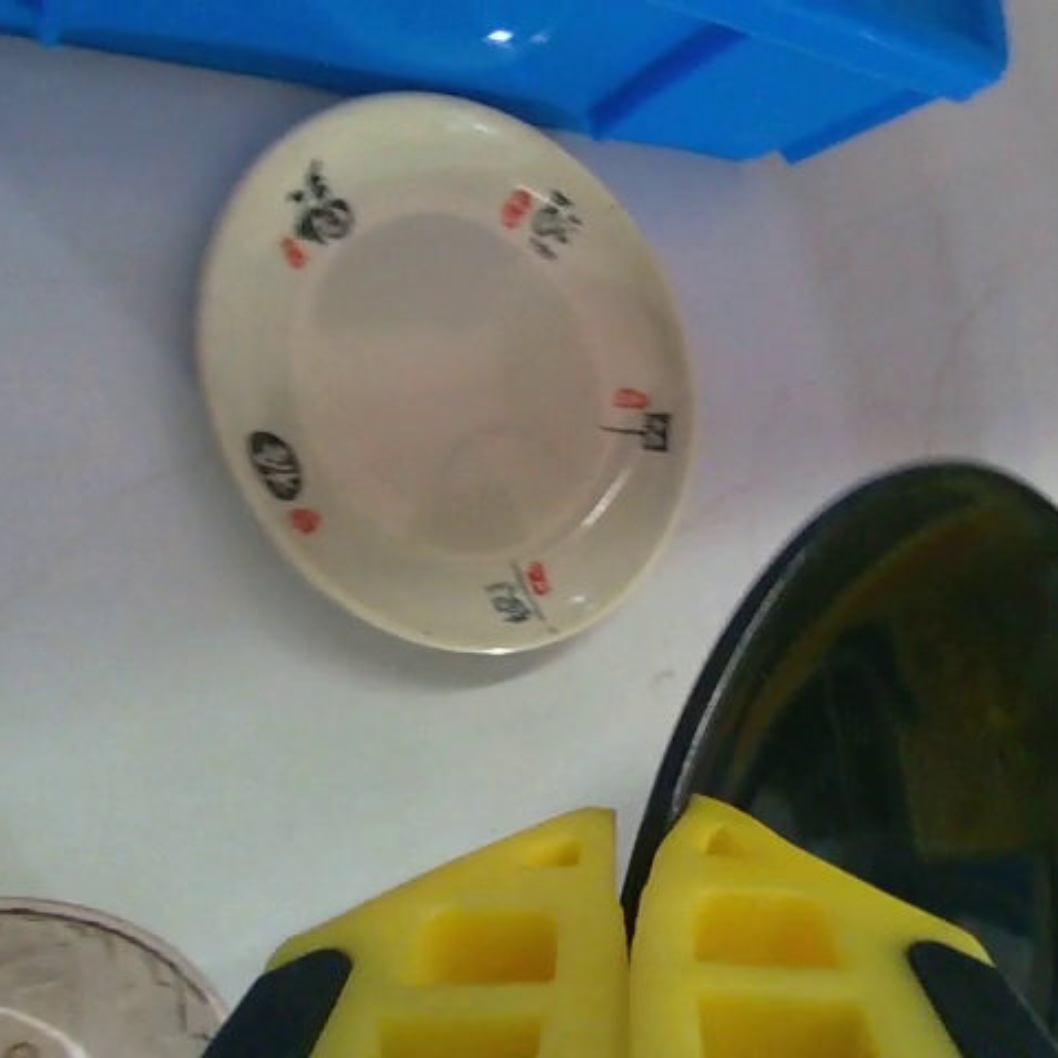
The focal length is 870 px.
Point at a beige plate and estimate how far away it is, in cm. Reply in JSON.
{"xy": [448, 364], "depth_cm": 24.2}
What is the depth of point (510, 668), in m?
0.250
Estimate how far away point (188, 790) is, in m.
0.193
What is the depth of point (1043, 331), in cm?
48.9
